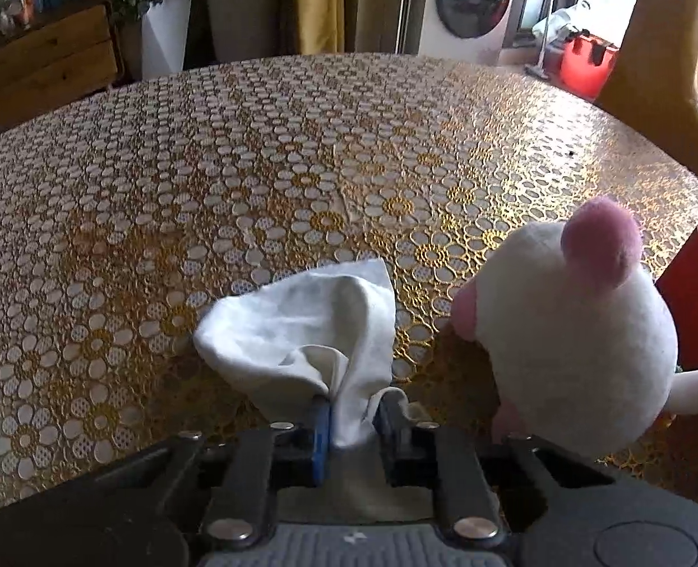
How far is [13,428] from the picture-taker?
0.486 feet

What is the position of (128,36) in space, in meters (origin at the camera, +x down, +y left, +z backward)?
(-0.850, 0.750, -1.103)

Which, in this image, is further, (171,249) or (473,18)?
(473,18)

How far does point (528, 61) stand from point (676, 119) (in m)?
1.763

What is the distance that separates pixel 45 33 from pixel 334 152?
1.311 meters

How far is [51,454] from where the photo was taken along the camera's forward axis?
5.68 inches

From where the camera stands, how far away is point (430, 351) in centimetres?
19.2

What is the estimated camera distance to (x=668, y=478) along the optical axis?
146mm

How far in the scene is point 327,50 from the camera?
51.49 inches

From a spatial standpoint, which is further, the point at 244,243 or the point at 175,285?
the point at 244,243

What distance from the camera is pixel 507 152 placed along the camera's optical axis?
314 millimetres

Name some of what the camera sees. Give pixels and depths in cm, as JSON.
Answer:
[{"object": "patterned table", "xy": [246, 156], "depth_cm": 28.8}, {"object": "white plush toy", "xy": [582, 336], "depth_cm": 11.4}, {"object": "white cloth", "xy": [296, 325], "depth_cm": 16.2}]

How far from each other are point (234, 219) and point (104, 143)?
0.578 feet

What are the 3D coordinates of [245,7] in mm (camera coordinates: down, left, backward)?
(-978, 365, -1214)

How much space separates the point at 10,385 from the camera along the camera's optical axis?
0.163m

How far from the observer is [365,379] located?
0.140 metres

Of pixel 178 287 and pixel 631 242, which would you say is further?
pixel 178 287

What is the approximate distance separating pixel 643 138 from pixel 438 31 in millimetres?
1335
